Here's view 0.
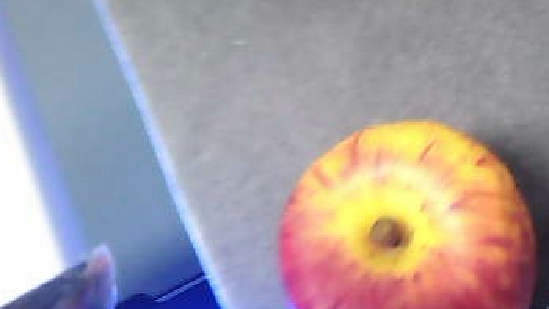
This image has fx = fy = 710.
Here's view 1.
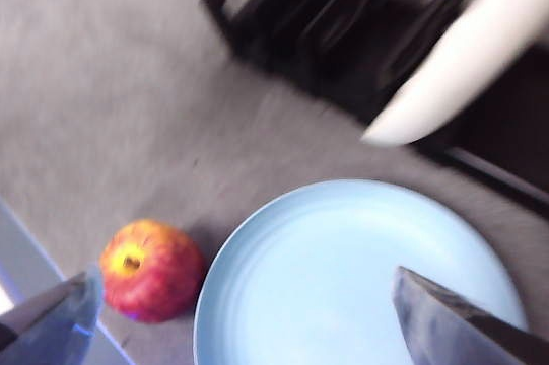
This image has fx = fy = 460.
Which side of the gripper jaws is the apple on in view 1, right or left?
left
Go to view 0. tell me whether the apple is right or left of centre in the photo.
right
